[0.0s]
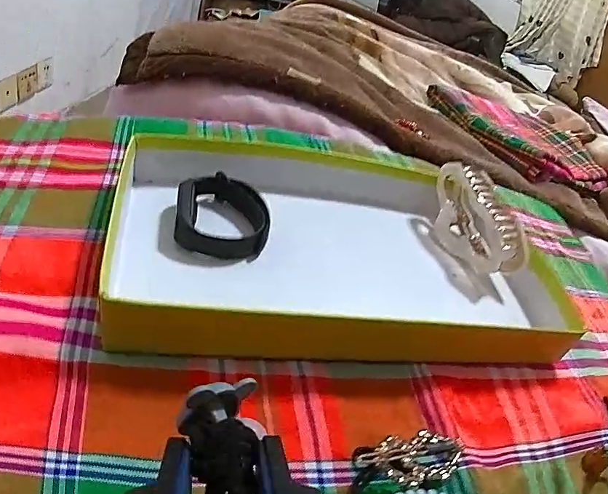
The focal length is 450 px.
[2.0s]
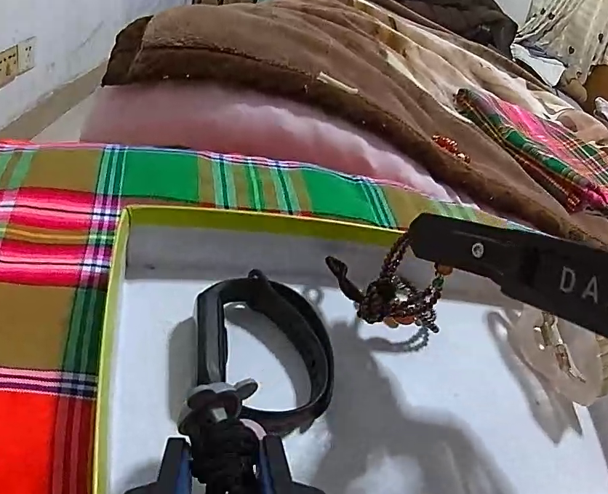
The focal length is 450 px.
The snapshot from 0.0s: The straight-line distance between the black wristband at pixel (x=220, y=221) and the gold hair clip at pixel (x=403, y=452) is 16.7 centimetres.
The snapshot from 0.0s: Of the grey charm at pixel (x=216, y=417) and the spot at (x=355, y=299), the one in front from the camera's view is the grey charm at pixel (x=216, y=417).
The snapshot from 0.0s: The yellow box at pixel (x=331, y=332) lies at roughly 19.0 centimetres from the camera.
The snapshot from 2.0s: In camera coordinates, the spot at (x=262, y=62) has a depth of 40.0 centimetres.
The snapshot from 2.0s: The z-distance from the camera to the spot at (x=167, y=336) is 17.0 centimetres.
